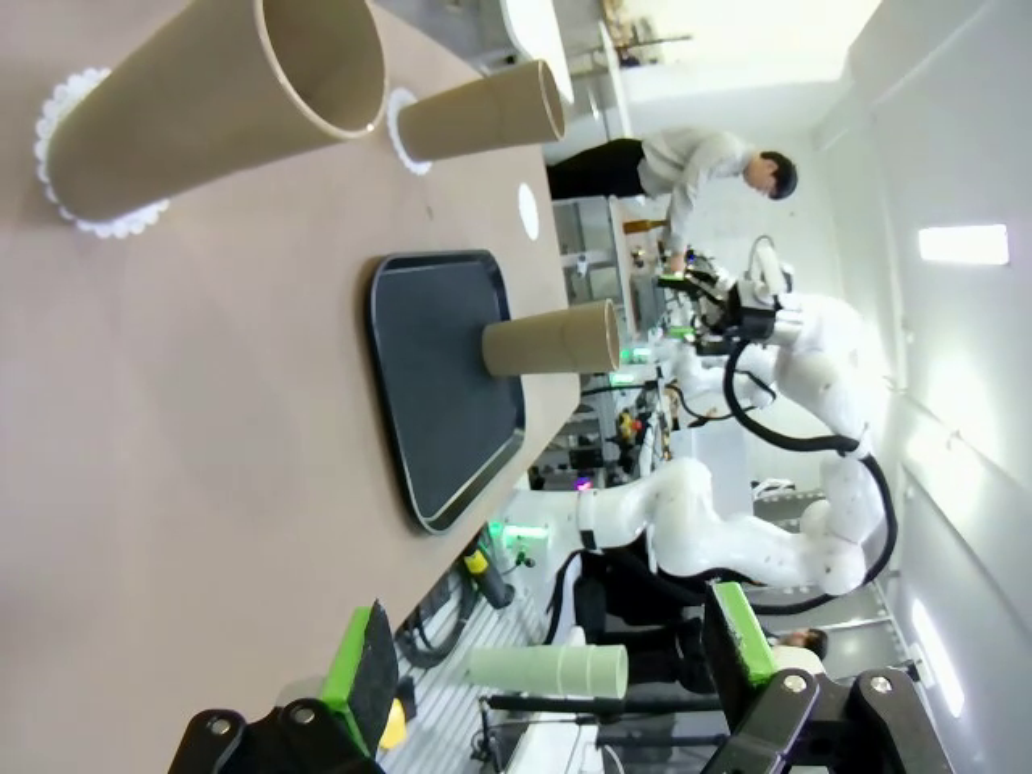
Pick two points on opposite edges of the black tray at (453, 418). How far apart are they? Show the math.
True size ≈ 26.2 cm
Edges: (426, 253), (469, 503)
Size in pixels = √((469 − 426)² + (503 − 253)²) = 254 px
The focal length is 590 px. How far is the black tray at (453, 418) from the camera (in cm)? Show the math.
Distance = focal length × true size / size in pixels = 590 × 26.2 / 254 = 60.9 cm
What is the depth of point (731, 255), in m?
4.888
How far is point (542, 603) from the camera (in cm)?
123.5
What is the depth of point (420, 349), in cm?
56.5
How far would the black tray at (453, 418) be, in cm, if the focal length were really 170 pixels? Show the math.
Distance = focal length × true size / size in pixels = 170 × 26.2 / 254 = 17.5 cm
